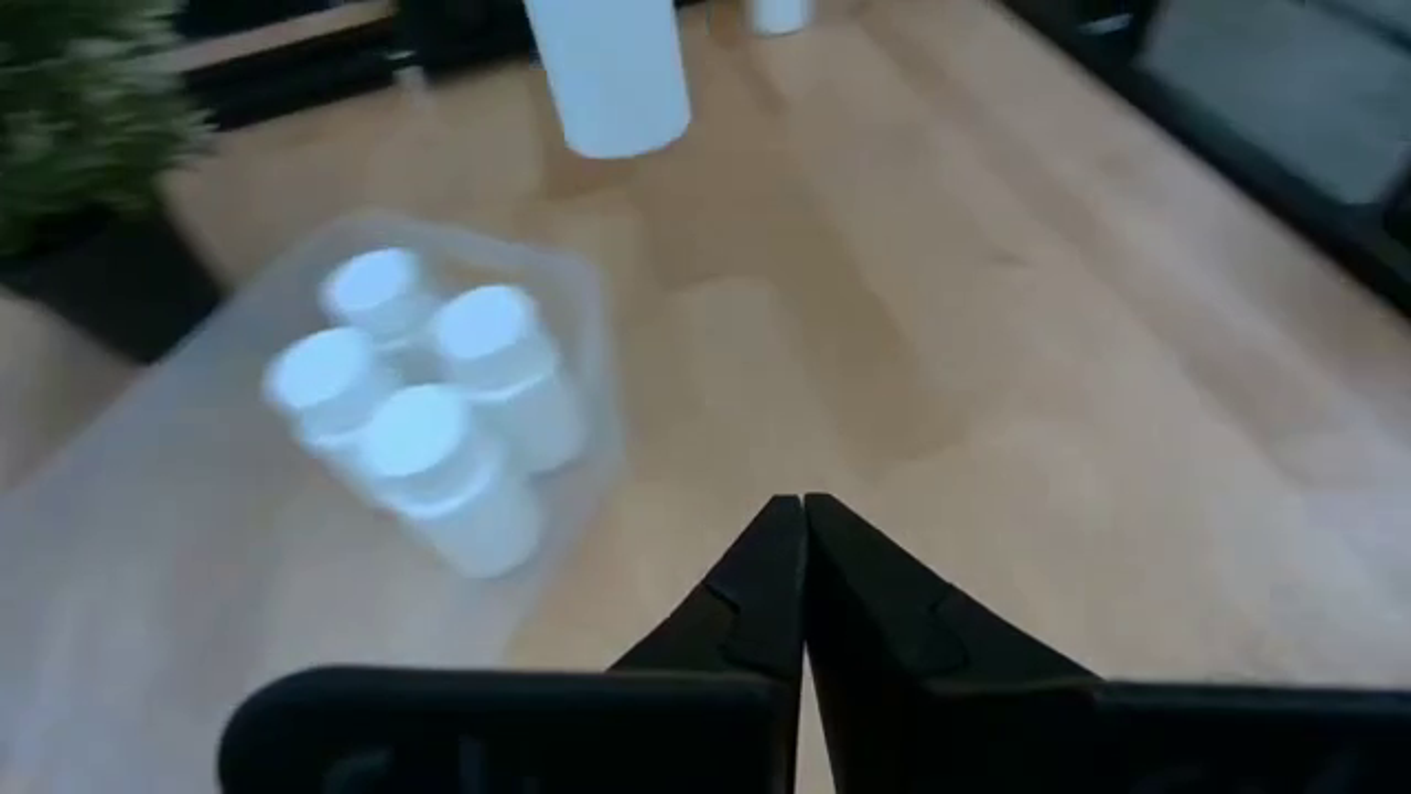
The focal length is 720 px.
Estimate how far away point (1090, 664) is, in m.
0.224
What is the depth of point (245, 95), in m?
0.513
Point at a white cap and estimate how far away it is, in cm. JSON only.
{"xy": [331, 382], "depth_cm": 24.4}
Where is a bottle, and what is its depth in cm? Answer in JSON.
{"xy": [501, 362], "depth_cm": 24.8}
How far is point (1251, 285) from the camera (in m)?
0.310
